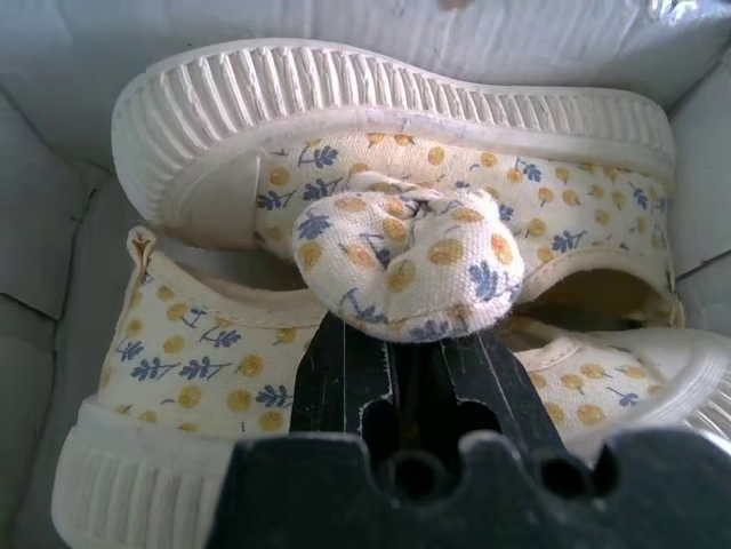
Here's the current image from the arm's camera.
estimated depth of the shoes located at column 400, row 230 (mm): 80
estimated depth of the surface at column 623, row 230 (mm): 132
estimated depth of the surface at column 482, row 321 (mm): 66
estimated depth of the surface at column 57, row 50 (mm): 120
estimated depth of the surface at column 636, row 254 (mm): 131
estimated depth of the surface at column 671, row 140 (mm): 145
